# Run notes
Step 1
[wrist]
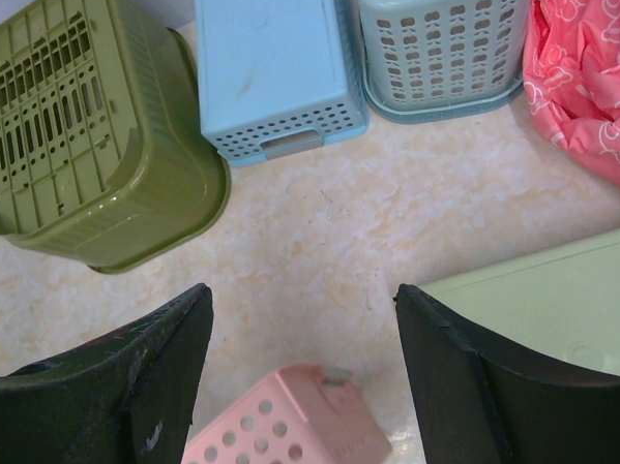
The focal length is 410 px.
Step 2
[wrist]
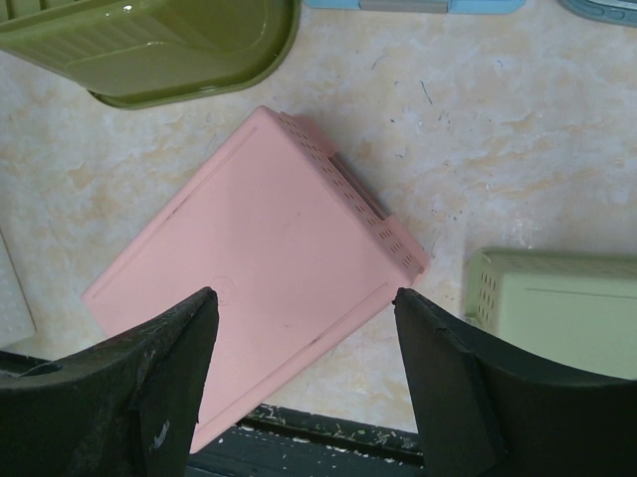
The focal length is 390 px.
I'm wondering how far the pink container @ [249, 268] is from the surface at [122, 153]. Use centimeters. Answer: 24.8cm
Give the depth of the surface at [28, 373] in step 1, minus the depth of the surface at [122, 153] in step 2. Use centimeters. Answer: -38.2cm
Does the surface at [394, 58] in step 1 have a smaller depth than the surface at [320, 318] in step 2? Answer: no
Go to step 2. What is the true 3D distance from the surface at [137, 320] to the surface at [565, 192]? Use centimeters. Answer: 40.3cm
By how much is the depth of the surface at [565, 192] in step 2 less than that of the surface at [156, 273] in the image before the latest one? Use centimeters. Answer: 25.3cm
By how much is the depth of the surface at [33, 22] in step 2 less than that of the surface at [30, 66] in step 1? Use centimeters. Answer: 25.1cm
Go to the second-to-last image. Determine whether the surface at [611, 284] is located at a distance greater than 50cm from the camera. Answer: no
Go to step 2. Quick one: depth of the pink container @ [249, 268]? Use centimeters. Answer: 32.8cm
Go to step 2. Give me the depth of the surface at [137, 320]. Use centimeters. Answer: 36.4cm
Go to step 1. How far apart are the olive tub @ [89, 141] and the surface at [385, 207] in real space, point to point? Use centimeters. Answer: 36.0cm
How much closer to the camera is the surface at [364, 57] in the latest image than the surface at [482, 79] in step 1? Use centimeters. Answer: 7.4cm
